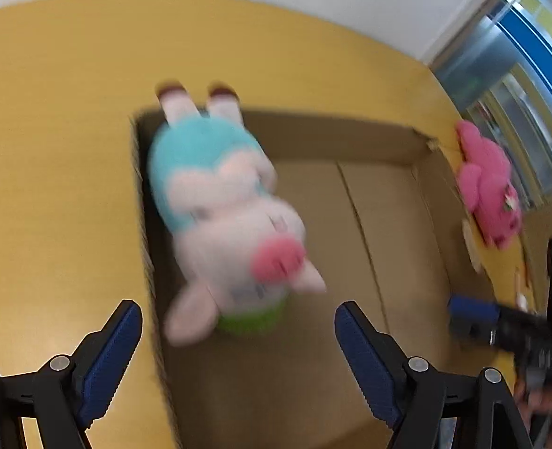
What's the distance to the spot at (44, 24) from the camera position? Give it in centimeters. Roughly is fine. Roughly 31 cm.
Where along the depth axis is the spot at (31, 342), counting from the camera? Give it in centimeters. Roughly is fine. About 18 cm.
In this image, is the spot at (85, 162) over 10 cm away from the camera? Yes.
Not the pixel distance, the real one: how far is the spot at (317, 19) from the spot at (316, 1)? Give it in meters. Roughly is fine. Approximately 0.06 m.
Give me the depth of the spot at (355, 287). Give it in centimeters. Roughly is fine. It's about 33 cm away.
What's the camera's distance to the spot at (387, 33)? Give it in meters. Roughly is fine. The camera is 0.70 m from the spot at (387, 33).
